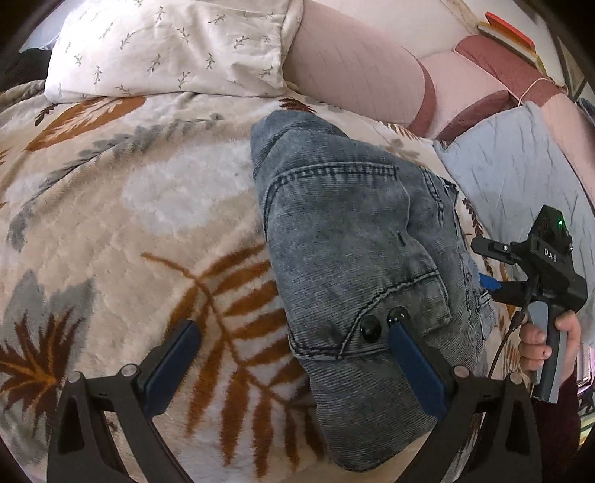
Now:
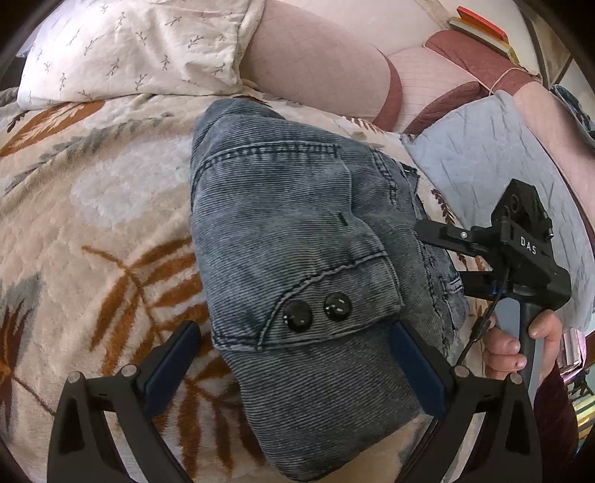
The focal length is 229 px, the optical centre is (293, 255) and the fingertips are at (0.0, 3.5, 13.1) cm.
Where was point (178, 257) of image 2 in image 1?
[246, 267]
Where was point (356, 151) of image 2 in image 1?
[411, 172]
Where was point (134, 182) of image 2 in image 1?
[193, 188]
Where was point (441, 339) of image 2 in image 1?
[474, 348]
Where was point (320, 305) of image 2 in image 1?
[386, 318]
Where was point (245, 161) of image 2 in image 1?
[321, 180]
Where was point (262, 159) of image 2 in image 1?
[335, 179]
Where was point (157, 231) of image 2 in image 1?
[224, 241]
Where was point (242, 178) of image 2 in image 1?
[319, 198]
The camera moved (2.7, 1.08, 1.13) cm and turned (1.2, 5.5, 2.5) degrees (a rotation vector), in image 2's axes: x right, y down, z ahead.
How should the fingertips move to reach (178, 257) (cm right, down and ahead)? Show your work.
Match in image 1: (246, 267)
Lens distortion: too large to triangulate
Depth by eye ≈ 12.3 cm
Right of the camera ≈ -6.8 cm
Down from the camera ≈ 0.1 cm
From the fingertips = (right, down, depth) - fingertips = (-6.8, 0.1, 12.3) - (0.0, 3.5, 13.1) = (-6.8, -3.4, -0.8) cm
Between the fingers? no
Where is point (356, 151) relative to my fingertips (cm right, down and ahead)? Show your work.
Match in image 1: (411, 172)
Lens distortion: too large to triangulate
Depth by eye ≈ 14.2 cm
Right of the camera ≈ 4.3 cm
Down from the camera ≈ -7.2 cm
From the fingertips = (right, down, depth) - fingertips = (4.3, -7.2, 14.2) - (0.0, 3.5, 13.1) = (4.3, -10.7, 1.1) cm
Between the fingers? no
